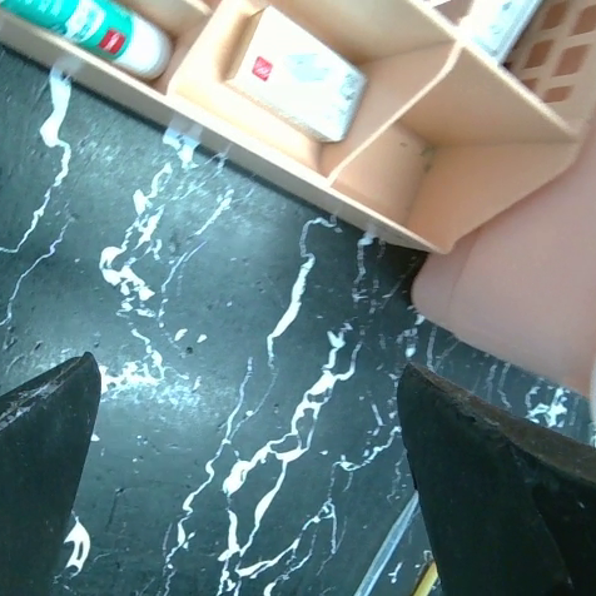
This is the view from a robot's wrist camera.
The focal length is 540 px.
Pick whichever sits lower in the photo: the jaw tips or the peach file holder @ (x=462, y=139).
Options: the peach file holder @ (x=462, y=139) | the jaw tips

the jaw tips

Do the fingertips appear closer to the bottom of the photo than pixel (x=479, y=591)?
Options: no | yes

no

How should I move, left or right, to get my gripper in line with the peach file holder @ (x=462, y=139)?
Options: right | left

right

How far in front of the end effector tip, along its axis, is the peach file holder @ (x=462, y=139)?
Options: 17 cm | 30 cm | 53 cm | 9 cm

17 cm

